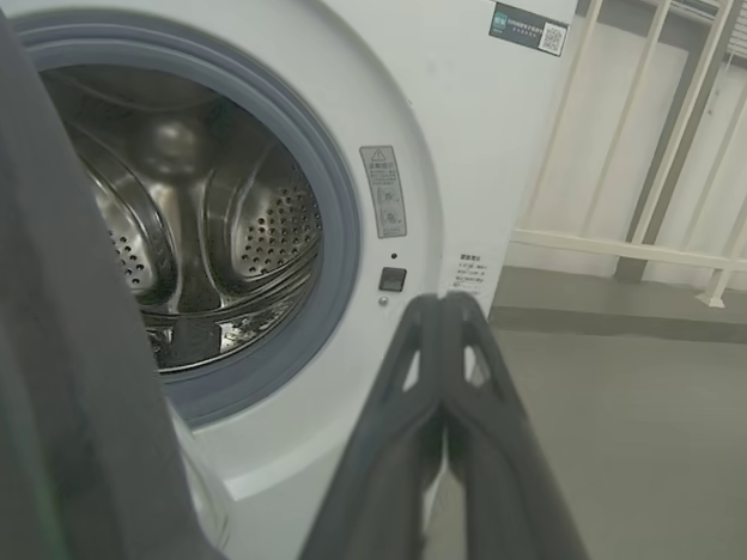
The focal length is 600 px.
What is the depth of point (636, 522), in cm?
94.1
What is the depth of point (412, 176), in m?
0.435
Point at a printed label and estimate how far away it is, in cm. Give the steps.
Pixel: (382, 171)
Edges: (376, 146), (395, 235)
Size in pixels = sqrt((395 - 376)^2 + (235 - 146)^2) = 91 px
True size: about 6.8 cm
Distance = focal length * true size / size in pixels = 600 * 6.8 / 91 = 44.8 cm
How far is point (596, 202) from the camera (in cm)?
150.3
